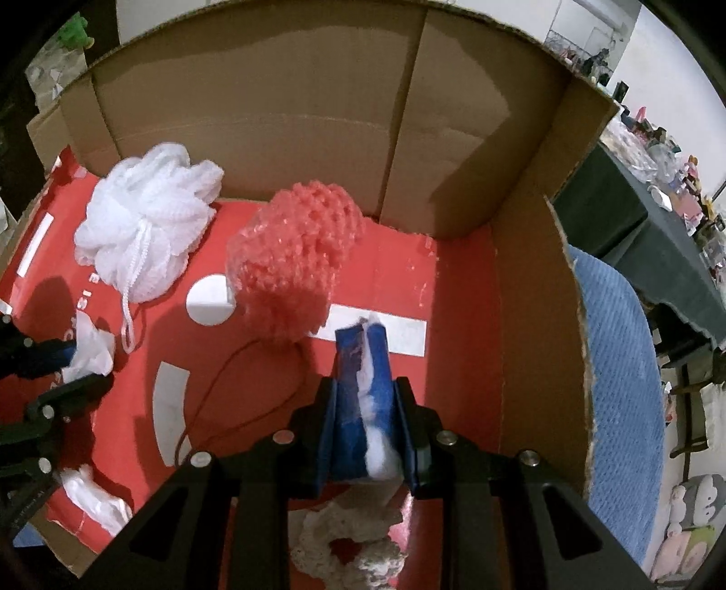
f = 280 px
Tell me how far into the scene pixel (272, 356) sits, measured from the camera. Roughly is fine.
13 centimeters
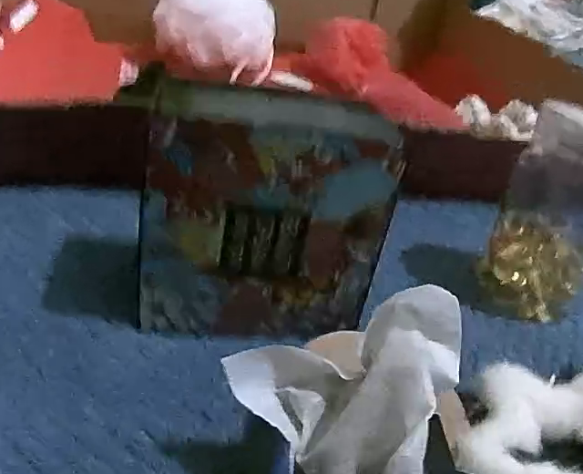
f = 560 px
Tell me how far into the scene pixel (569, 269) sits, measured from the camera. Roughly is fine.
19 centimeters
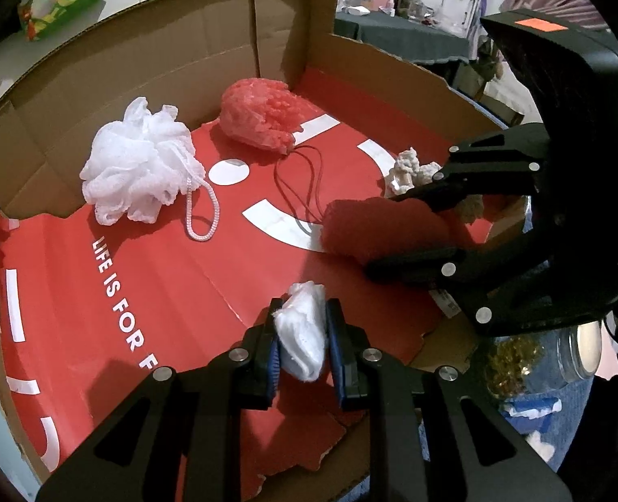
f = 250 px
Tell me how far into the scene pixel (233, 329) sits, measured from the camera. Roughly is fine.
12 centimeters
